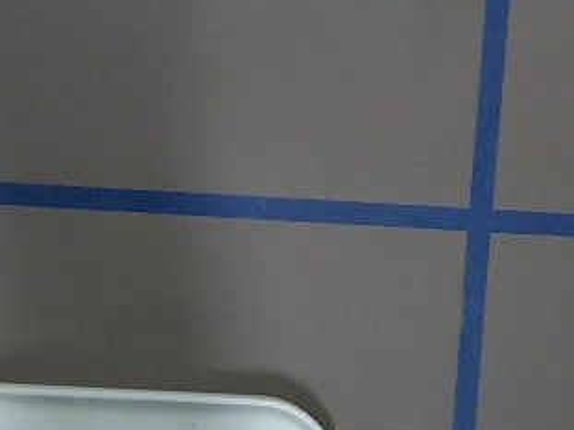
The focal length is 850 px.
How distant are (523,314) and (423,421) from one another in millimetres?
65

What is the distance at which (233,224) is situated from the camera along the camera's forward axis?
1.213ft

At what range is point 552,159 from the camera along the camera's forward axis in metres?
0.367

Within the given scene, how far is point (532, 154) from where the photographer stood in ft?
1.204

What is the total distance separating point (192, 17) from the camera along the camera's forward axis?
0.357 meters

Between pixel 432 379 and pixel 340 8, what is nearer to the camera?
pixel 340 8

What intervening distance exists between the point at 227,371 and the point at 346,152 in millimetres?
110

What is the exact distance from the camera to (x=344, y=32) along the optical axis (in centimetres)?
35.8

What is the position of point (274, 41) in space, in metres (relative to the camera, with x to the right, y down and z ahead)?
(-0.005, -0.074, 0.359)

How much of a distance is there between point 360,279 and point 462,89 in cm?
9.3

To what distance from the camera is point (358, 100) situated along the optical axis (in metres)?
0.363

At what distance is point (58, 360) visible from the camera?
0.377m

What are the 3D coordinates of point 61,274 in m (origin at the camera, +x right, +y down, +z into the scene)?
(-0.099, 0.026, 0.372)

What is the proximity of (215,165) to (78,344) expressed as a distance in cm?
10.0

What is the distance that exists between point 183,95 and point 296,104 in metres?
0.048

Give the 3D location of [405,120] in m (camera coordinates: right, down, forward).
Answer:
(0.050, -0.040, 0.364)

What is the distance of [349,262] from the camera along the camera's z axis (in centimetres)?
37.3

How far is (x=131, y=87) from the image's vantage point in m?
0.361
